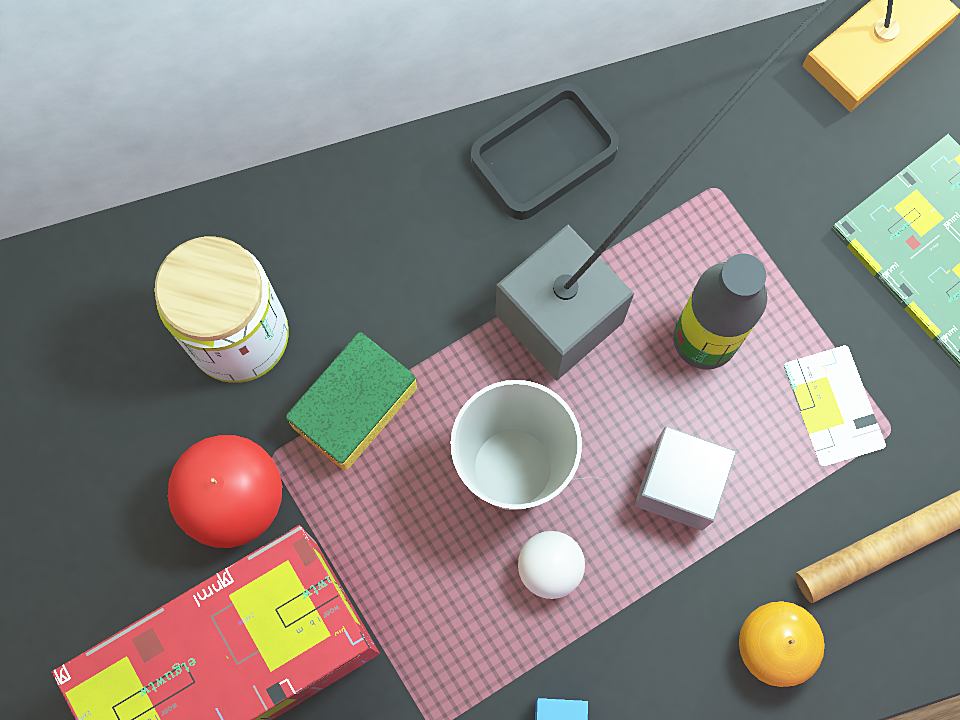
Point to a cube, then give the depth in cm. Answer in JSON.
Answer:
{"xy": [685, 478], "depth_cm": 97.5}

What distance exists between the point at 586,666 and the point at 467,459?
178mm

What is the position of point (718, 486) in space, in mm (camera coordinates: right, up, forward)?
(173, -92, 974)

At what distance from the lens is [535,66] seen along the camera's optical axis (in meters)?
1.40

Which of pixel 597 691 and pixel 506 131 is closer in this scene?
pixel 597 691

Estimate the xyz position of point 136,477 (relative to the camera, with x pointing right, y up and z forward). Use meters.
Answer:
(-0.264, -0.090, 1.032)

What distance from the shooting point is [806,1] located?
57.12 inches

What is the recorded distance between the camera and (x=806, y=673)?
3.118ft

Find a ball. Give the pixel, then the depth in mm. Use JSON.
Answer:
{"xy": [551, 564], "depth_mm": 965}

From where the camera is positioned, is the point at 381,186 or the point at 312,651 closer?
the point at 312,651

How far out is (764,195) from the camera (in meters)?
1.09

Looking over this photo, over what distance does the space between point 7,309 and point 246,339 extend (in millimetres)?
239

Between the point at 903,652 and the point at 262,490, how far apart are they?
489mm

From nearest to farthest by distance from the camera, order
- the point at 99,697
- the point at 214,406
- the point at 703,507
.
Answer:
the point at 99,697 → the point at 703,507 → the point at 214,406

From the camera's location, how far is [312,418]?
1.00 m

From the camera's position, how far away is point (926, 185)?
108.1cm

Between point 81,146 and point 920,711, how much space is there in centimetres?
125.9

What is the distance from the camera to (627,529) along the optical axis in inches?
40.19

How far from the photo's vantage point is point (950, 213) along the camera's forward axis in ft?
3.53
